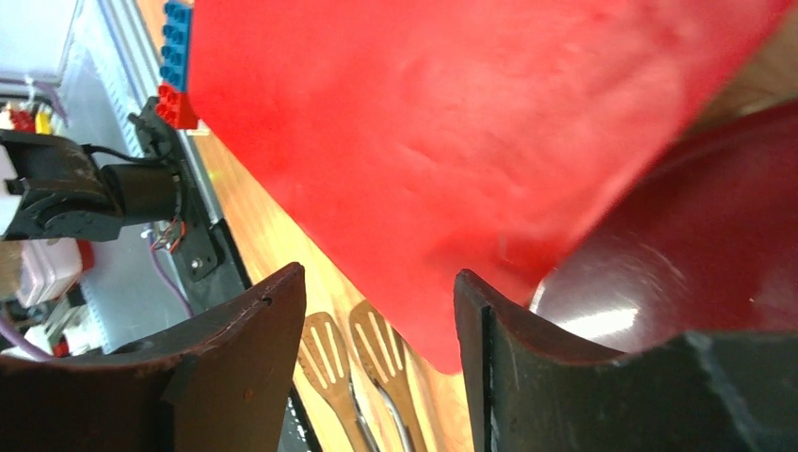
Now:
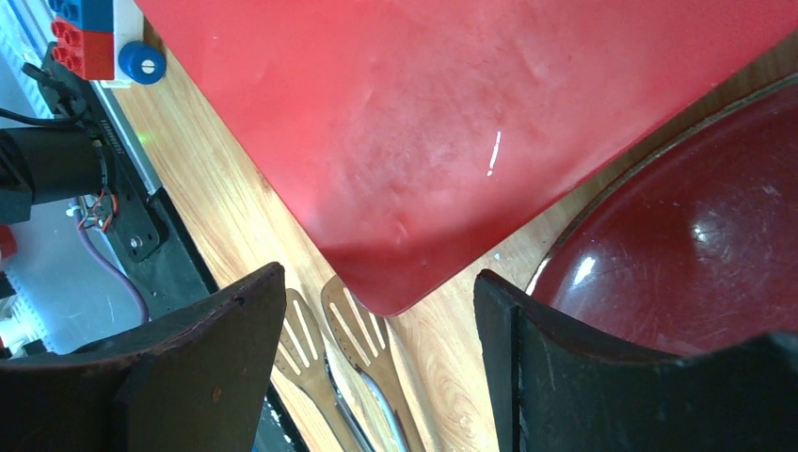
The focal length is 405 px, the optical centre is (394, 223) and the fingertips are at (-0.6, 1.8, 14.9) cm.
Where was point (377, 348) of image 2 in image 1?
[395, 369]
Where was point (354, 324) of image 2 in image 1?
[376, 345]
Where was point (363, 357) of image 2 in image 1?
[382, 375]
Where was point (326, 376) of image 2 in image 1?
[349, 394]
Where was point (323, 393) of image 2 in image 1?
[346, 410]
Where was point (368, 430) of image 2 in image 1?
[384, 450]
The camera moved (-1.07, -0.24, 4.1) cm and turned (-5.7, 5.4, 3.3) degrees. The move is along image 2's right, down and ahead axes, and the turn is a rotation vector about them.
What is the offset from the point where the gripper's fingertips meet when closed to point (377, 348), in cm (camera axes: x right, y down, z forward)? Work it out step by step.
In image 1: (395, 369)
Lens distortion: small
With the camera's turn undone = (395, 369) rotated by (5.7, -5.4, -3.3) degrees = (364, 326)
Disparity in y = 326 − 348 = -22 px
Pixels from centre = 326 − 223 = 103 px
Depth = (focal length × move down − pixels from centre × move ahead) / disparity = (405 × (-0.24) − 103 × 4.1) / (-22) = (-97.2 − 422.3) / (-22) = -519.5 / (-22) = 23.6 cm
Right of the camera = (x − centre x) × depth / focal length = (377 − 394) × 23.6 / 405 = -1.0 cm
Down from the camera = (y − centre y) × depth / focal length = (348 − 223) × 23.6 / 405 = 7.3 cm
From the fingertips = (right, down, depth) − fingertips = (-1.0, 7.3, 23.6) − (-0.6, 1.8, 14.9) = (-0.4, 5.5, 8.7) cm
Is that point where the fingertips would close? no
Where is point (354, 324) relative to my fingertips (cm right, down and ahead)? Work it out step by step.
In image 1: (376, 345)
Lens distortion: small
With the camera's turn undone = (376, 345) rotated by (5.7, -5.4, -3.3) degrees = (344, 305)
Disparity in y = 305 − 324 = -19 px
Pixels from centre = 305 − 223 = 82 px
Depth = (focal length × move down − pixels from centre × move ahead) / disparity = (405 × (-0.24) − 82 × 4.1) / (-19) = (-97.2 − 336.2) / (-19) = -433.4 / (-19) = 22.8 cm
Right of the camera = (x − centre x) × depth / focal length = (354 − 394) × 22.8 / 405 = -2.3 cm
Down from the camera = (y − centre y) × depth / focal length = (324 − 223) × 22.8 / 405 = 5.7 cm
From the fingertips = (right, down, depth) − fingertips = (-2.3, 5.7, 22.8) − (-0.6, 1.8, 14.9) = (-1.7, 3.9, 7.9) cm
Is that point where the fingertips would close? no
